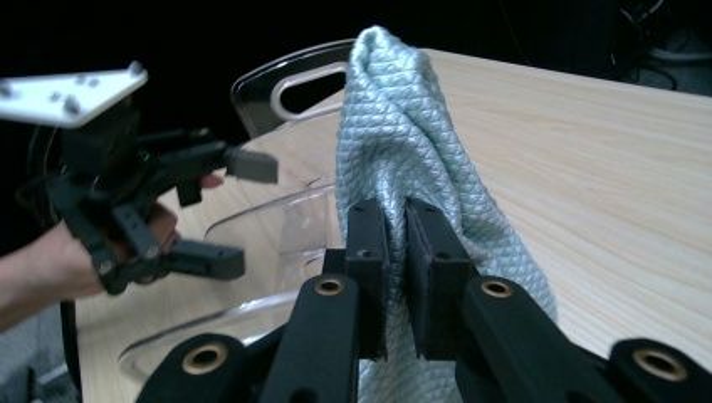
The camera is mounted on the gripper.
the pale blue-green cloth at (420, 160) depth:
9.3 cm.
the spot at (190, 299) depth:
33.5 cm.
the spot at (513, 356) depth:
5.2 cm.
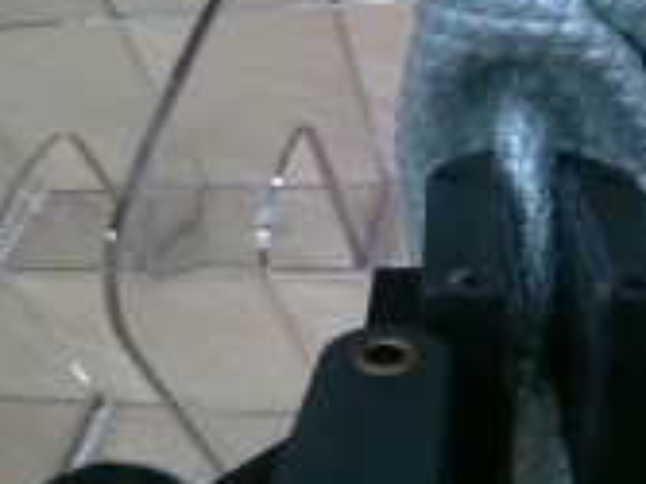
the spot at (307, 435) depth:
6.1 cm.
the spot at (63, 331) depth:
32.3 cm.
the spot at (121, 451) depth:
28.2 cm.
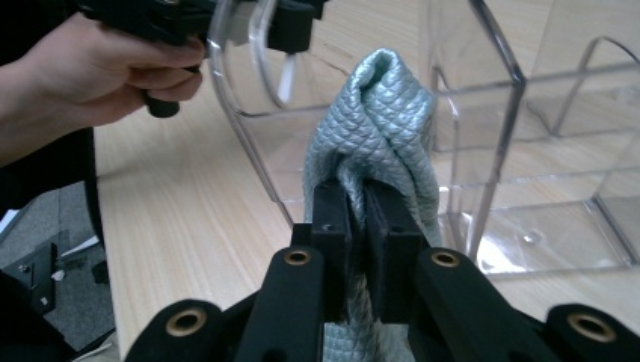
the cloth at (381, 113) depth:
9.0 cm.
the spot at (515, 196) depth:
20.4 cm.
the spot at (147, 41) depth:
17.1 cm.
